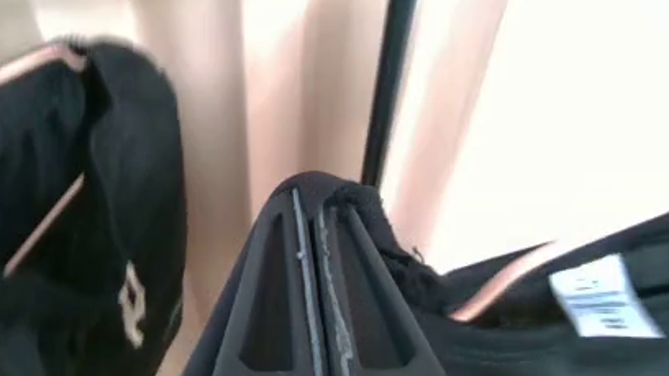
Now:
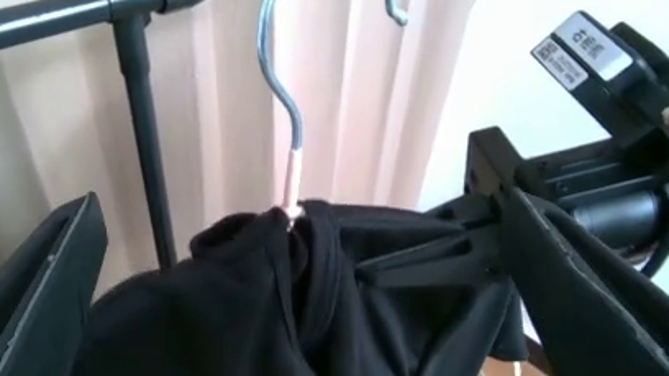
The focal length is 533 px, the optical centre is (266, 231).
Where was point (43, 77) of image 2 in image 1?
out of view
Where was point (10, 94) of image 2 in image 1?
[239, 0]
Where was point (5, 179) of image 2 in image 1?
[213, 88]
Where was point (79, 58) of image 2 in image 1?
out of view
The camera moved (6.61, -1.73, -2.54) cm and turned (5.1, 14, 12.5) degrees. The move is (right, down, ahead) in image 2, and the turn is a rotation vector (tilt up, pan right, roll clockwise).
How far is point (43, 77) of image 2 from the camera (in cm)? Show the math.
Match in image 1: out of view, so can't triangulate
Depth ~ 57.8 cm
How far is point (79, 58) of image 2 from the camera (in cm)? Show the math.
Match in image 1: out of view, so can't triangulate
Depth ~ 59.5 cm
